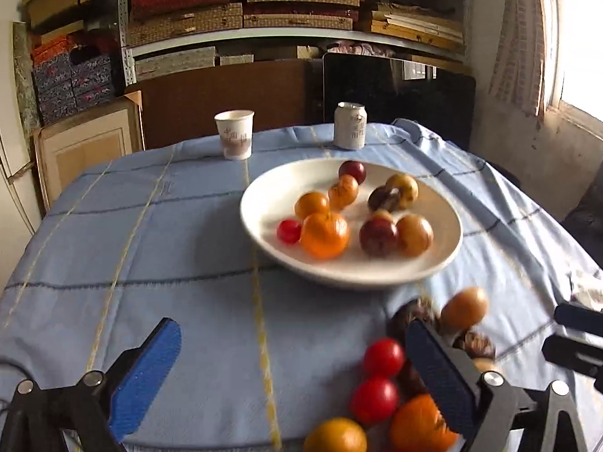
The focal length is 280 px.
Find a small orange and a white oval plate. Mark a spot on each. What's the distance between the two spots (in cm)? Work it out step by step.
Small orange: pixel (325, 232), depth ≈ 24.9 cm
White oval plate: pixel (270, 198), depth ≈ 34.3 cm
Difference in the image plane ≈ 7.4 cm
Depth difference = 34.3 - 24.9 = 9.4 cm
Distance = √(difference in the image plane² + depth difference²) = √(7.4² + 9.4²) = 12.0 cm
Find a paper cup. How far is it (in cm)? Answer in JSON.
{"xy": [235, 124], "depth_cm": 44.8}
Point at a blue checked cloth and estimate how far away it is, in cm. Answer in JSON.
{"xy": [145, 238], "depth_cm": 31.0}
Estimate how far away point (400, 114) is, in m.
1.237
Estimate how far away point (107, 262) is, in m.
0.276
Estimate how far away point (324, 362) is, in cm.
19.6
